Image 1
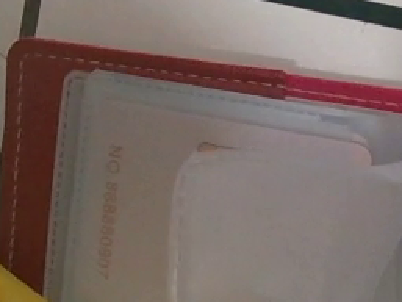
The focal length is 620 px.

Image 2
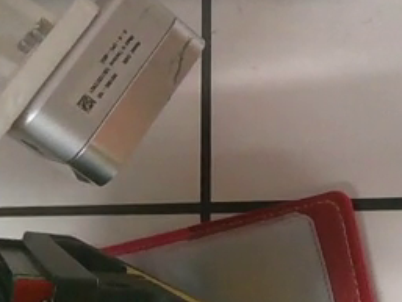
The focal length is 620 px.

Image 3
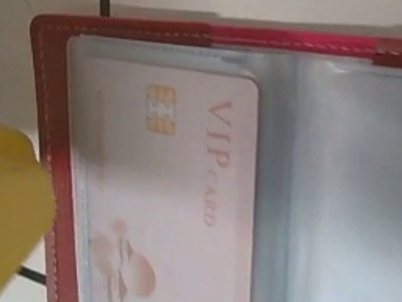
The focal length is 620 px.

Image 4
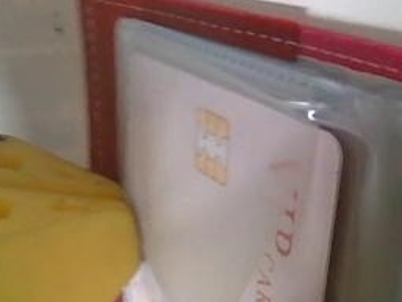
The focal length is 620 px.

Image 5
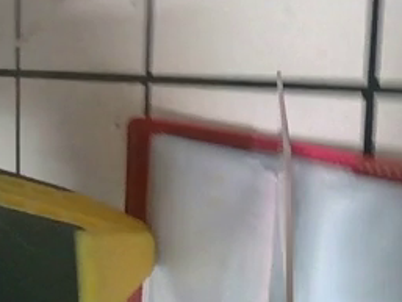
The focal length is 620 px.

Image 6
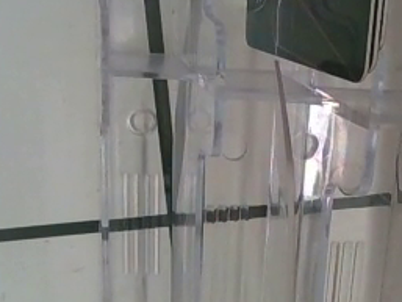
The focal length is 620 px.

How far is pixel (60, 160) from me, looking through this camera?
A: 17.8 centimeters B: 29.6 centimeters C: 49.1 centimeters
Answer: A: 17.8 centimeters
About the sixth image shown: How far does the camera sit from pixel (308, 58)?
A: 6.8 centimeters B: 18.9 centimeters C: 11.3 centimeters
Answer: C: 11.3 centimeters
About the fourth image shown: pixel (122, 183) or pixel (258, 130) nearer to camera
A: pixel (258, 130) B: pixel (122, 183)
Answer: A: pixel (258, 130)
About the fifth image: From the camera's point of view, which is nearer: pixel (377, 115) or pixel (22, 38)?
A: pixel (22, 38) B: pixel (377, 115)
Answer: B: pixel (377, 115)
